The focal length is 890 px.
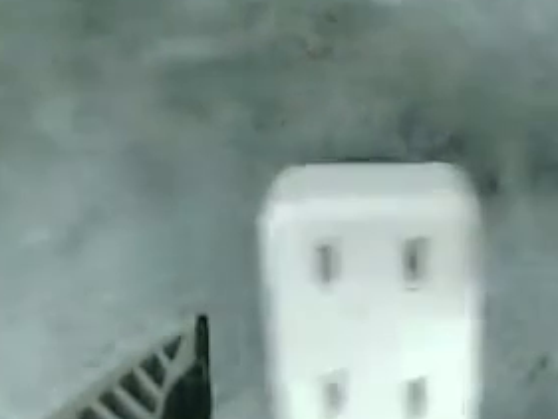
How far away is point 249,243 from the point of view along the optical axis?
0.493ft

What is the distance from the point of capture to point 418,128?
0.461 feet

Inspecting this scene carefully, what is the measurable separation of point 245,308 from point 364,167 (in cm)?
3.7

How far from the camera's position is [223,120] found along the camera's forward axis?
14.4 centimetres

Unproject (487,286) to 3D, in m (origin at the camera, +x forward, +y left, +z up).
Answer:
(0.147, -0.035, -0.013)

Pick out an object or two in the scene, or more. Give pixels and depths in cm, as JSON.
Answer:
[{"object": "white socket", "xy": [372, 322], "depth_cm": 13.0}]

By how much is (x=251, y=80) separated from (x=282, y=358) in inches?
1.72

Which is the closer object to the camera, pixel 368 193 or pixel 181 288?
pixel 368 193

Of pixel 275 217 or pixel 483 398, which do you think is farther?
pixel 483 398

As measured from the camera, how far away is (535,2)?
0.132 metres

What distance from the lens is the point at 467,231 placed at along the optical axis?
0.125 meters

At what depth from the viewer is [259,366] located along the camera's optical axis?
0.157 m

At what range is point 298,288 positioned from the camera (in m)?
0.129

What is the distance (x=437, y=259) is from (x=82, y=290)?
2.55 inches

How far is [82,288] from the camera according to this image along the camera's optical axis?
15.6 cm

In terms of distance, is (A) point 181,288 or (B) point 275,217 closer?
(B) point 275,217

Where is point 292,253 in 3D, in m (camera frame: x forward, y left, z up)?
(0.127, -0.002, -0.006)
